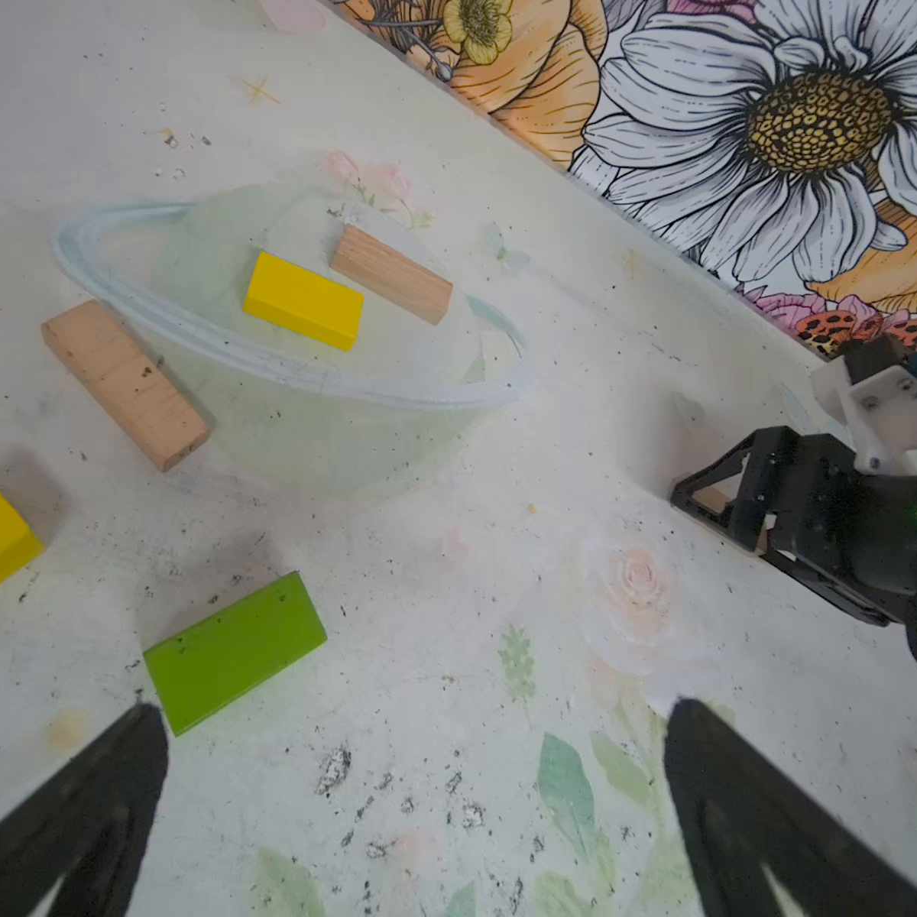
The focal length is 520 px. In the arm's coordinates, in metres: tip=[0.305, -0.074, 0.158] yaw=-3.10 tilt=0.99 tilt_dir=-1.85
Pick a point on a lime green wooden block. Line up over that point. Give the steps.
Lime green wooden block: pixel (236, 651)
Where the gripper would land: (262, 726)
Offset right in the image: about -0.018 m
Offset up in the image: about 0.024 m
Image right, in the arm's axes = (cos(yaw), sin(yaw)) = (cos(-3.10), sin(-3.10)) = (-0.999, -0.042)
Image up, in the arm's axes = (-sin(yaw), cos(yaw)) = (0.042, -0.999)
Move = offset right * image right + offset up * image up = -0.018 * (-0.999, -0.042) + 0.024 * (0.042, -0.999) = (0.019, -0.023) m
Target = tip + move = (0.305, -0.074) + (0.019, -0.023) = (0.324, -0.097) m
Distance to move = sqrt(0.019^2 + (-0.023)^2) = 0.030 m
Lined up before the move (within 0.02 m)? 0.030 >= 0.02, so no
